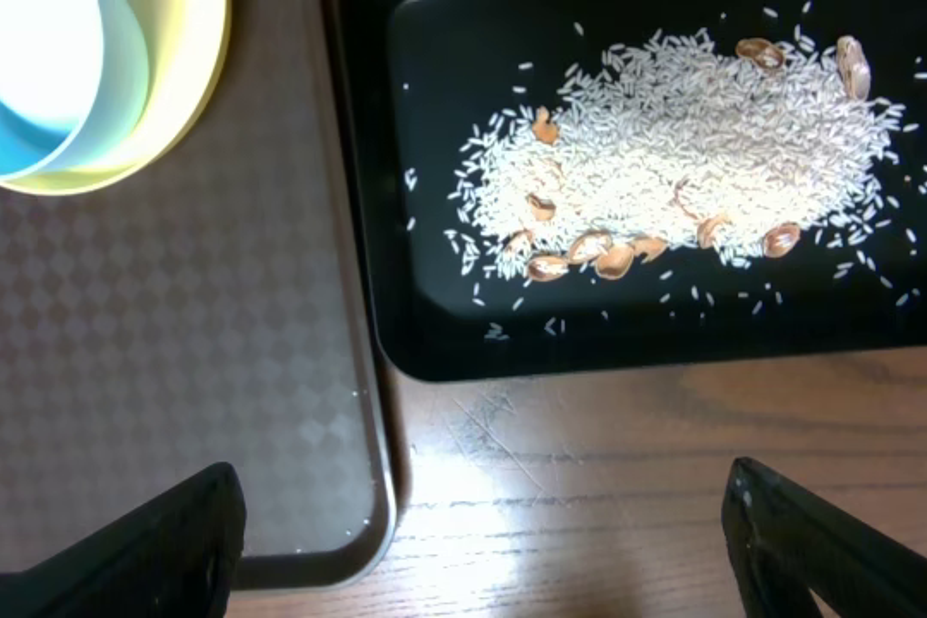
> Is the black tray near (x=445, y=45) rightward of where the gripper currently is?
No
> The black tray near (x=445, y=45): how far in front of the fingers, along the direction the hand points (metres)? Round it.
0.22 metres forward.
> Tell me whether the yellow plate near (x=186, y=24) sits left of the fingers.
Yes
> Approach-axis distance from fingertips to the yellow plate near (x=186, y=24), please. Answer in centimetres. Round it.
About 23 centimetres along the axis.
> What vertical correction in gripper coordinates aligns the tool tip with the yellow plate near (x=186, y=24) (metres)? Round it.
Go 0.08 metres up.
